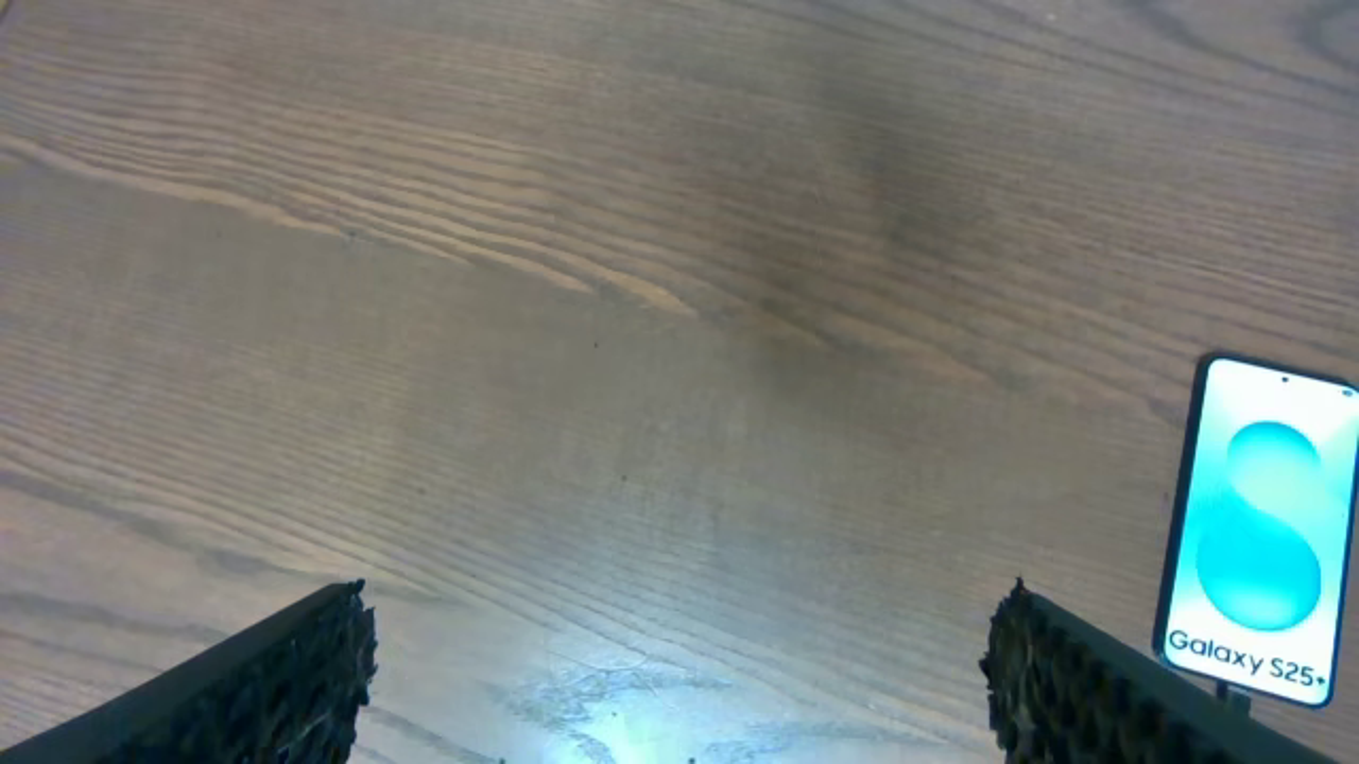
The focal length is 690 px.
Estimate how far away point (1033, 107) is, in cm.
39.2
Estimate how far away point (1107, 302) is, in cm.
36.7
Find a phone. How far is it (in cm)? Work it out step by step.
Location: (1262, 527)
Edge pixels: (1240, 686), (1290, 369)
Span in pixels = sqrt((1290 - 1240)^2 + (686 - 369)^2) = 321 px
True span ≈ 15.7 cm
Distance = focal length * true span / span in pixels = 690 * 15.7 / 321 = 33.7 cm
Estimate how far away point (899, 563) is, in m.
0.35
